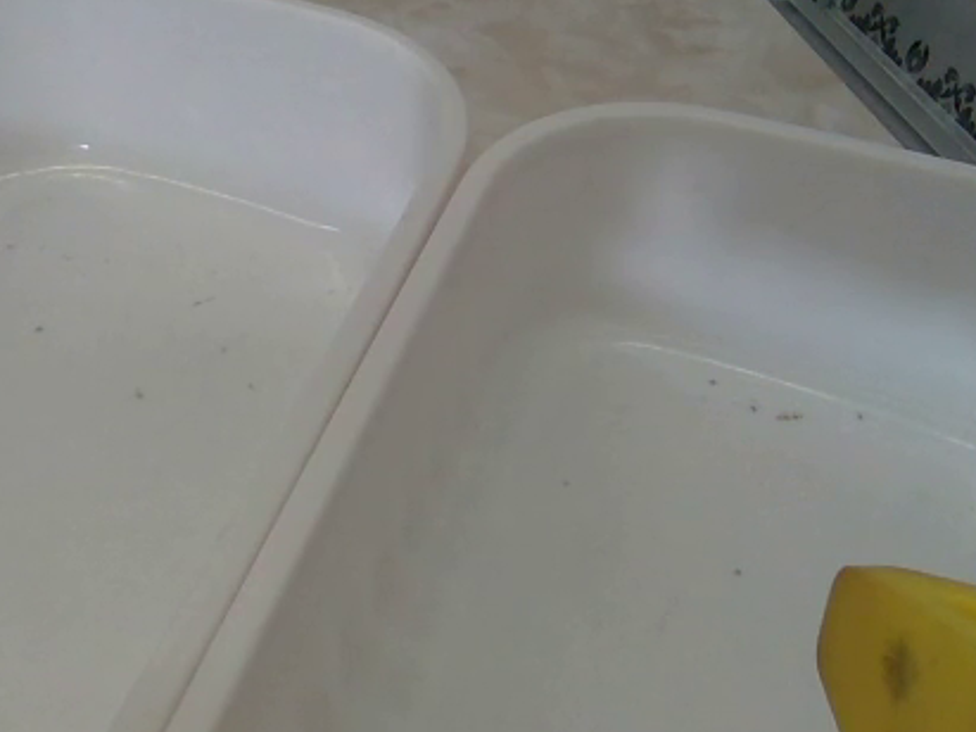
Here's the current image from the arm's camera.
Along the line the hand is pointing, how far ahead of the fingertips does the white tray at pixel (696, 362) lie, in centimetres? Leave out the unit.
13.1
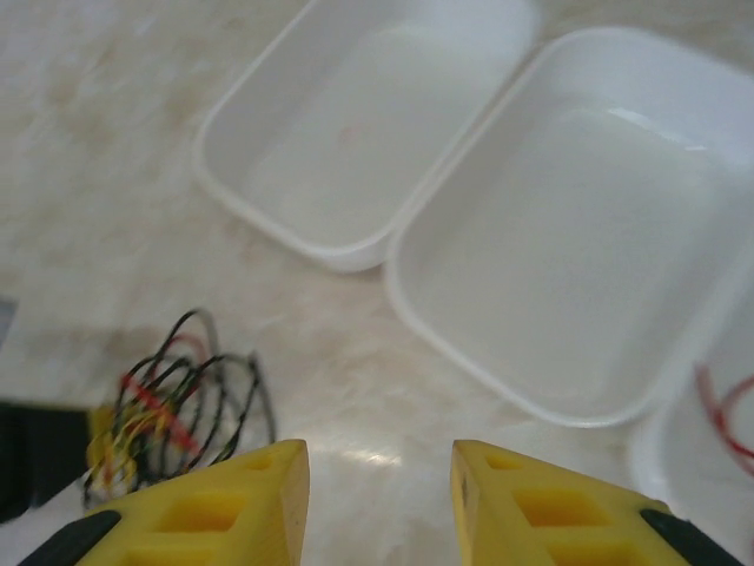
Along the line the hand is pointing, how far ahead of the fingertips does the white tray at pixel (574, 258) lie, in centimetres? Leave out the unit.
22.4
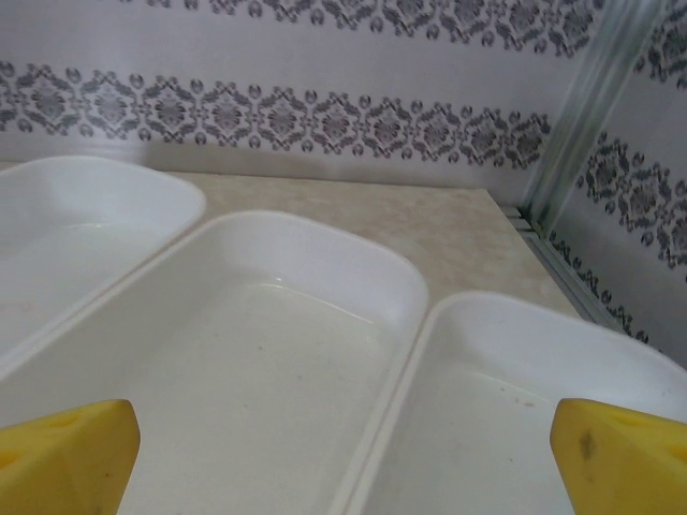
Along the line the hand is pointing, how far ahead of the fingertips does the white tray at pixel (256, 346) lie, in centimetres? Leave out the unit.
17.2
